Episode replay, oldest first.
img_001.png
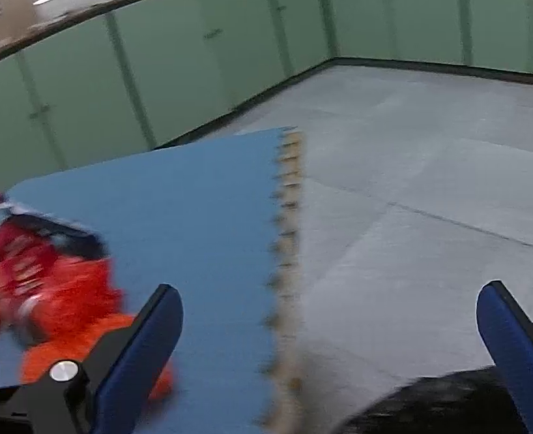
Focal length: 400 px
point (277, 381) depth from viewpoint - 24 cm
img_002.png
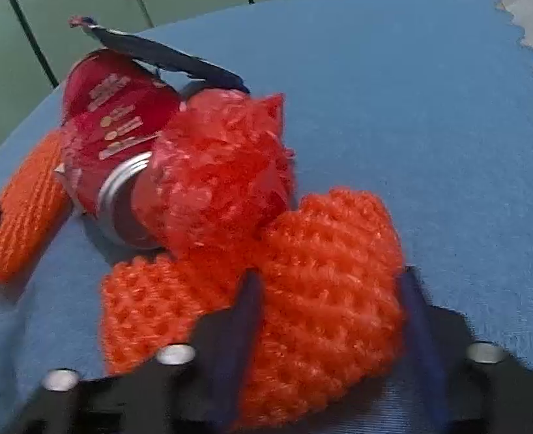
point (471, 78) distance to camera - 20 cm
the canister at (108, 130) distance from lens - 23 cm
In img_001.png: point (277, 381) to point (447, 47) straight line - 210 cm
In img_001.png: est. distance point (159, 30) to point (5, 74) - 74 cm
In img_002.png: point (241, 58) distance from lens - 33 cm
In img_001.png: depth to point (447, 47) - 183 cm
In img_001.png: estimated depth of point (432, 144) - 140 cm
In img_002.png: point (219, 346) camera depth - 9 cm
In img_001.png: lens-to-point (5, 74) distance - 128 cm
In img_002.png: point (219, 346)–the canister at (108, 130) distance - 19 cm
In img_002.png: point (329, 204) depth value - 13 cm
